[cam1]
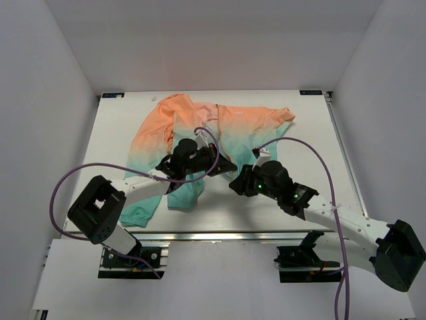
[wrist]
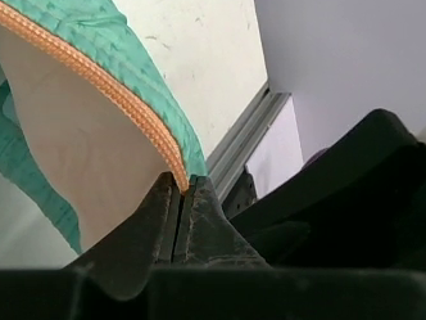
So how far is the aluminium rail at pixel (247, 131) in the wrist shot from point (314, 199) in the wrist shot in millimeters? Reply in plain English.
The distance of the aluminium rail at pixel (247, 131) in the wrist shot from point (314, 199) in the wrist shot is about 423 mm.
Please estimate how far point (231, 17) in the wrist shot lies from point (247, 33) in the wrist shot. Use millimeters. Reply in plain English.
The real-world distance between point (231, 17) in the wrist shot and point (247, 33) in the wrist shot is approximately 49 mm.
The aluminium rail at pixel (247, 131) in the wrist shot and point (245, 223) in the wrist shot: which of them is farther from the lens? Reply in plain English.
Between the aluminium rail at pixel (247, 131) in the wrist shot and point (245, 223) in the wrist shot, the greater distance from the camera belongs to the aluminium rail at pixel (247, 131) in the wrist shot.
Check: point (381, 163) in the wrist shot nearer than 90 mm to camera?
nope
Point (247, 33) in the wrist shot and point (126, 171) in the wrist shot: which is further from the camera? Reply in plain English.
Depth comparison of point (247, 33) in the wrist shot and point (126, 171) in the wrist shot: the farther is point (247, 33) in the wrist shot.
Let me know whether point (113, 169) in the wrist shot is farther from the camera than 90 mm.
yep
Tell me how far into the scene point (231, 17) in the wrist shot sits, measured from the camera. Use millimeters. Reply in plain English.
Relative to the camera, point (231, 17) in the wrist shot sits at a depth of 547 mm.
